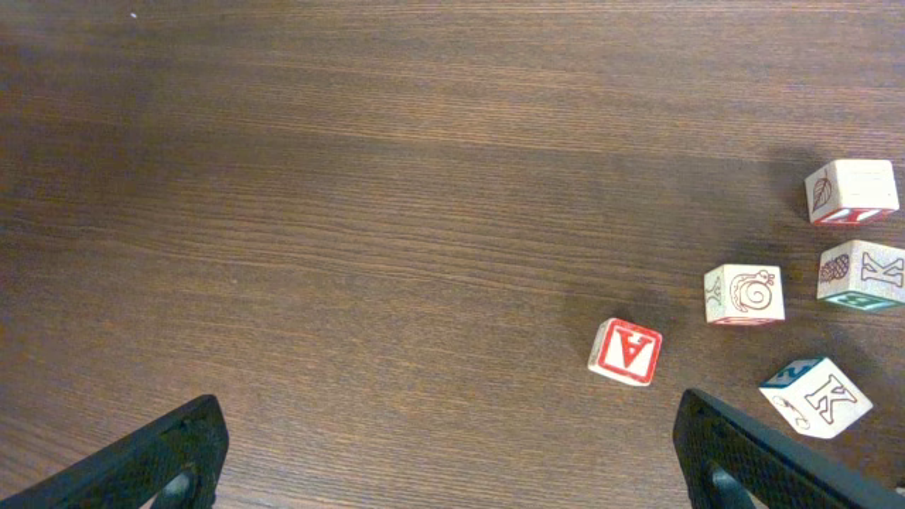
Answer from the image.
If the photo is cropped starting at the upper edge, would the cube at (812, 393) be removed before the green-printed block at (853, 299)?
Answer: no
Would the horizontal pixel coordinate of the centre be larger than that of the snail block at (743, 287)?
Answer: no
